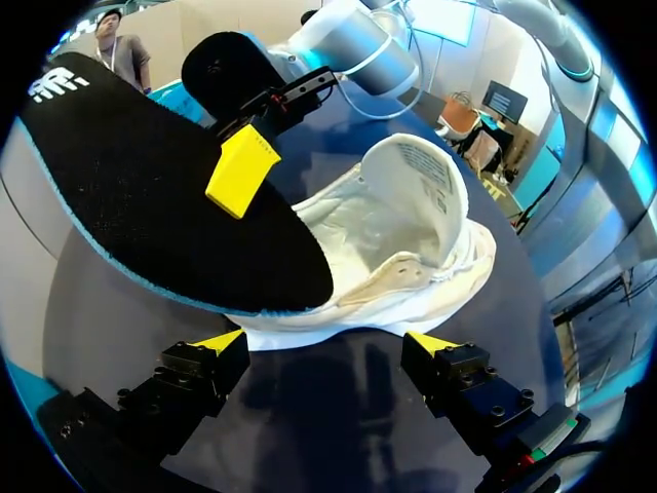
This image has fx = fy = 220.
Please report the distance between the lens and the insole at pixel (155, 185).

0.054 metres

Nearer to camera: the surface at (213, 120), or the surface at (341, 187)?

The surface at (341, 187)

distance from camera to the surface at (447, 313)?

0.176 metres

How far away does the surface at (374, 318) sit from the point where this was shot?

0.143 metres

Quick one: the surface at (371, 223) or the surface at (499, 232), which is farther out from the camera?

The surface at (499, 232)

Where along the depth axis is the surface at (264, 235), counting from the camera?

0.098 metres

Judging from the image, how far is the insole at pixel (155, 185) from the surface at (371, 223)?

0.161 metres

